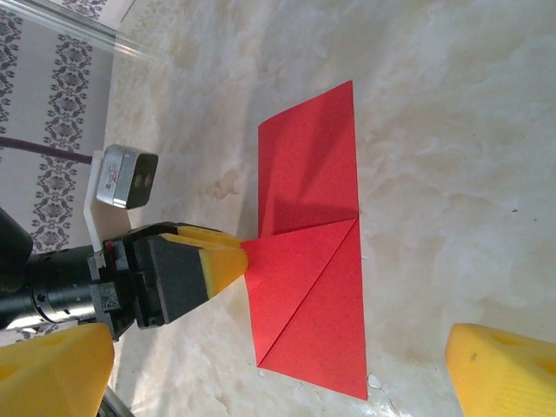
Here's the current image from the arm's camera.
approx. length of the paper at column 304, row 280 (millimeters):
196
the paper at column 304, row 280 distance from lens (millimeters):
234
